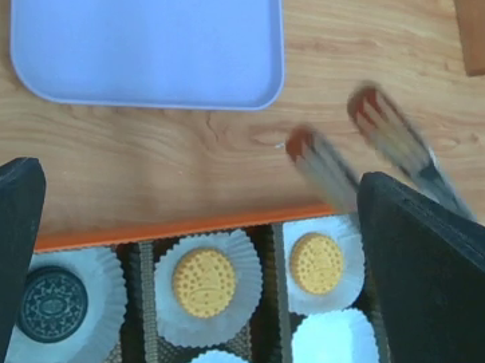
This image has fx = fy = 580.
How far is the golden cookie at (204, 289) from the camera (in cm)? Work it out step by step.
True size: about 4.8 cm
Opposite edges: (204, 249), (204, 318)
Size in the image = 318 - 249 = 69 px
Distance from the camera = focal length * true size / size in the image = 580 * 4.8 / 69 = 40.3 cm
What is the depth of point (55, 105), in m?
0.396
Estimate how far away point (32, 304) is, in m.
0.356
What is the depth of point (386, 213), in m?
0.122
